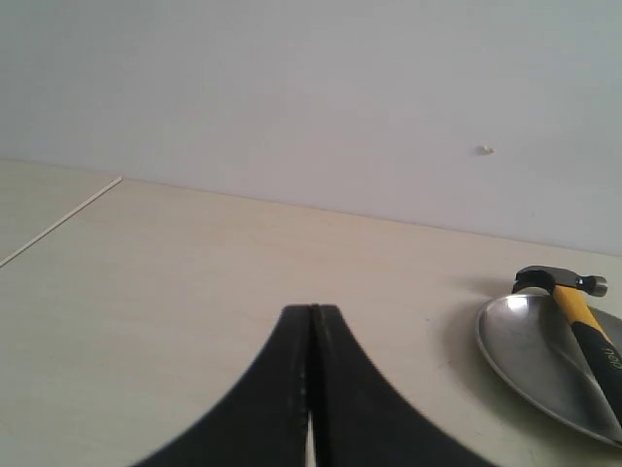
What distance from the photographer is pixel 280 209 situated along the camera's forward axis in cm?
69.3

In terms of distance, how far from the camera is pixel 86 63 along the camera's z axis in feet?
2.08

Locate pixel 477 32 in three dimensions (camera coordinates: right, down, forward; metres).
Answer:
(0.199, -0.211, 0.570)

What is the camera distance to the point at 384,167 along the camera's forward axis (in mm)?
667

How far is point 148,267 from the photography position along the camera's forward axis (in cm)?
52.2

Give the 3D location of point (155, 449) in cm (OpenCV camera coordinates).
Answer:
(-10.4, 16.1, 32.7)

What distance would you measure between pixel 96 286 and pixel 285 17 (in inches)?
14.69

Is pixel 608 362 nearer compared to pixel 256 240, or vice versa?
pixel 608 362

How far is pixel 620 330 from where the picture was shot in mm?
477

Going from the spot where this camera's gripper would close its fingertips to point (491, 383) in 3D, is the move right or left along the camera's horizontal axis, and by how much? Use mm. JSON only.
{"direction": "right", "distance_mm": 157}

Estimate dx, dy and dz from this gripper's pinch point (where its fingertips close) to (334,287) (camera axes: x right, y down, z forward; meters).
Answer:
(0.027, 0.052, 0.408)

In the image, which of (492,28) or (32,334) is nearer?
(32,334)

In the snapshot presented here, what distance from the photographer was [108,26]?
60.8 cm

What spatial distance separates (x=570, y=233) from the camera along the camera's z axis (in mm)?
688

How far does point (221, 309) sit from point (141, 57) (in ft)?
1.17

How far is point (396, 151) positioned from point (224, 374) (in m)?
0.39

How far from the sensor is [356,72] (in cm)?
60.6

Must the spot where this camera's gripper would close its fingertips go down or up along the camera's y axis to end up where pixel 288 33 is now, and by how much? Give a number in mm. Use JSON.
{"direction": "up", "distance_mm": 251}

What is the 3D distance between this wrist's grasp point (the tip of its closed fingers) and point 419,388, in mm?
321

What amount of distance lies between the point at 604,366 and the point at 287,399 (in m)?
0.41

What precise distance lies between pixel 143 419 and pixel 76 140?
481 mm

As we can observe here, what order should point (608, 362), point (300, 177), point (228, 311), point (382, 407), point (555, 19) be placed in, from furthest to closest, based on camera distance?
point (300, 177) → point (555, 19) → point (228, 311) → point (608, 362) → point (382, 407)

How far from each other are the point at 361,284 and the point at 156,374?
0.24 metres

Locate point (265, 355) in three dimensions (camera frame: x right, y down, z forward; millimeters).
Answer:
(-8, 27, 90)

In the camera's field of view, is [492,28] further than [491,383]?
Yes

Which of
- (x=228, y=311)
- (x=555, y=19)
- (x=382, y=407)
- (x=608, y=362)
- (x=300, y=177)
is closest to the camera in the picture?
(x=382, y=407)

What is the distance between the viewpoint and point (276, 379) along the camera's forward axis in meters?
0.08
